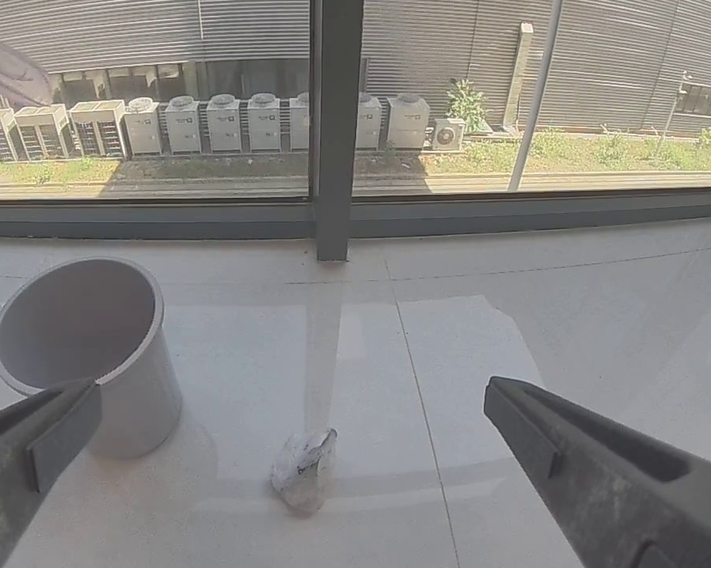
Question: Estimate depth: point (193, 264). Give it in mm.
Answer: 848

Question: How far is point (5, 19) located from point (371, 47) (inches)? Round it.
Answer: 32

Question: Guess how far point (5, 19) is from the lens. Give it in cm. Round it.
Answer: 55

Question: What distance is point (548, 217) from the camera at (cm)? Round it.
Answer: 102

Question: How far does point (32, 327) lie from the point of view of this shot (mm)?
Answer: 474

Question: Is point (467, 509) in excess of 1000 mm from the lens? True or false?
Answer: false

